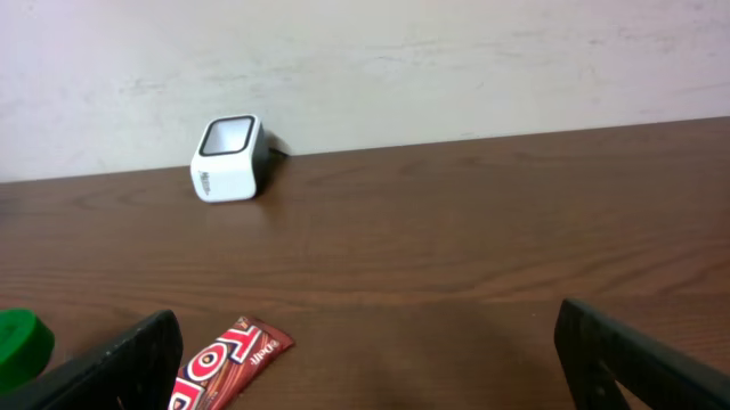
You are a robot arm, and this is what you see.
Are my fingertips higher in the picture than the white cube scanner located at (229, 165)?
No

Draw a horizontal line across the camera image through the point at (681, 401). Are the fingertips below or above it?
Above

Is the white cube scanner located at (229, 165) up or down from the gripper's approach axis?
Down

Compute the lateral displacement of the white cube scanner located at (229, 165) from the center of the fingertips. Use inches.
Left: 6.8 inches

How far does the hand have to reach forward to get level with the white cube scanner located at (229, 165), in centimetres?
About 37.8 centimetres

